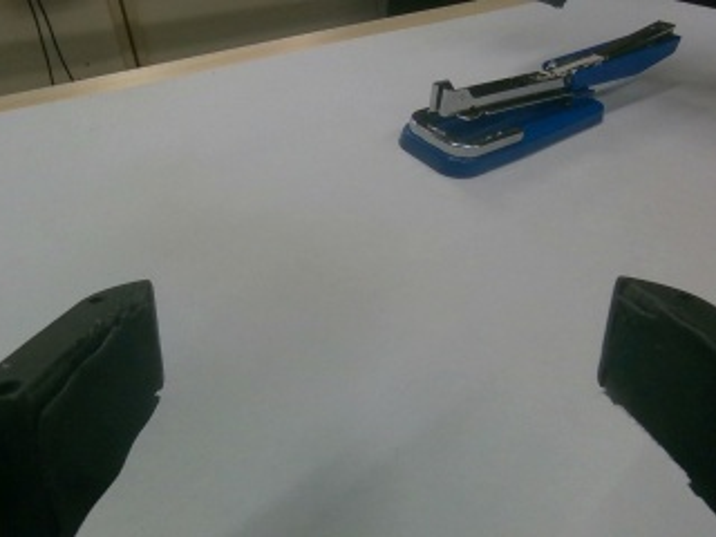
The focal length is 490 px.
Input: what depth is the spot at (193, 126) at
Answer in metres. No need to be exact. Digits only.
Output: 0.30
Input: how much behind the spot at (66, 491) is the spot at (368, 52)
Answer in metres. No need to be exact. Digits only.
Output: 0.34
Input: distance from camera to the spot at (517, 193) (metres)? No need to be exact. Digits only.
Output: 0.26
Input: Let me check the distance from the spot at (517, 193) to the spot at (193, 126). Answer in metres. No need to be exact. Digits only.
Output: 0.20
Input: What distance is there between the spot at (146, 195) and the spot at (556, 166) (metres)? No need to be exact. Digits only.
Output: 0.22
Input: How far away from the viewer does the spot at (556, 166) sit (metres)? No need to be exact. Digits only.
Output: 0.28
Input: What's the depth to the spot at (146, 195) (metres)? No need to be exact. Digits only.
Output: 0.25
